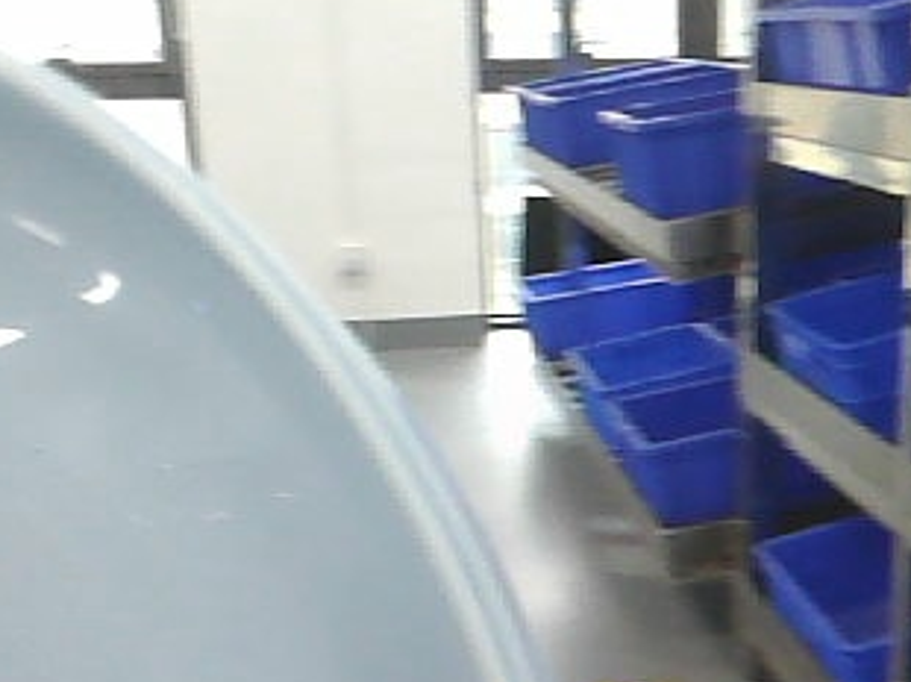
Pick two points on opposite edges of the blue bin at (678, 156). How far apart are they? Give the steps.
Physical size ≈ 18.6 cm
Edge pixels: (672, 105), (686, 216)
Apparent size = √((686 - 672)² + (216 - 105)²) = 112 px
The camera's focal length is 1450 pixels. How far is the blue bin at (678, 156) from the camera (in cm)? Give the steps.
Distance = focal length · physical size / apparent size = 1450 · 18.6 / 112 = 240.8 cm
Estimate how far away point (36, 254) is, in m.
0.145
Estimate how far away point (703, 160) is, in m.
2.484
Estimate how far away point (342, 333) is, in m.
0.138
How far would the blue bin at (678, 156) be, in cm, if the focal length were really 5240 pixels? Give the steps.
Distance = focal length · physical size / apparent size = 5240 · 18.6 / 112 = 870.2 cm
